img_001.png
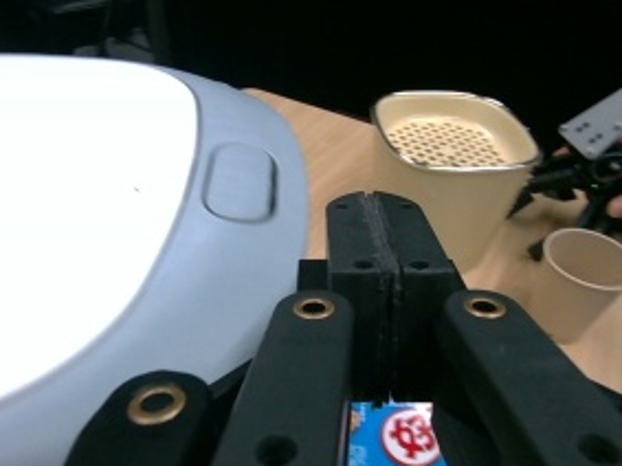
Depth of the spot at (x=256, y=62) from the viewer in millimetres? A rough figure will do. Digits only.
1433
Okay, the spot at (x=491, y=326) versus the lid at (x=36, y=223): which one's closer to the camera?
spot at (x=491, y=326)
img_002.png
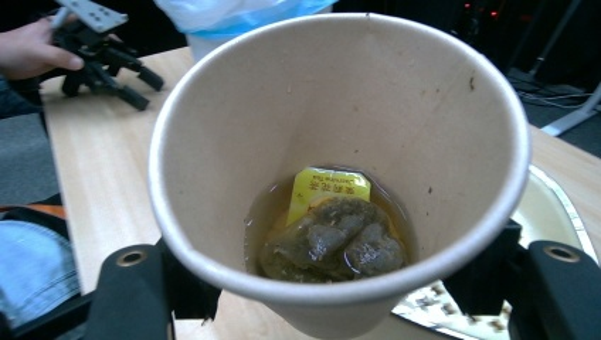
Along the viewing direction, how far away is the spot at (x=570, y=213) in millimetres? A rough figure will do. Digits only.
338
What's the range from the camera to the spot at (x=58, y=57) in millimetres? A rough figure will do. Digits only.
399
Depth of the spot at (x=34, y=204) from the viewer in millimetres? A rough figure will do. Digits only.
427
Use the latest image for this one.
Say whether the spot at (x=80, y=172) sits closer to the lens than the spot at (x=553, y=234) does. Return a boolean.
false
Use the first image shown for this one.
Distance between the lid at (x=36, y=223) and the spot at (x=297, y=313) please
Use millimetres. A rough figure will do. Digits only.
91
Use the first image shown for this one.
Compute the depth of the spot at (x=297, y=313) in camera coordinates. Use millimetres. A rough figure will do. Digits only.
76
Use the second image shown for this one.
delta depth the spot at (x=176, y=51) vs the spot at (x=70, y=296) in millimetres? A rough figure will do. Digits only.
298
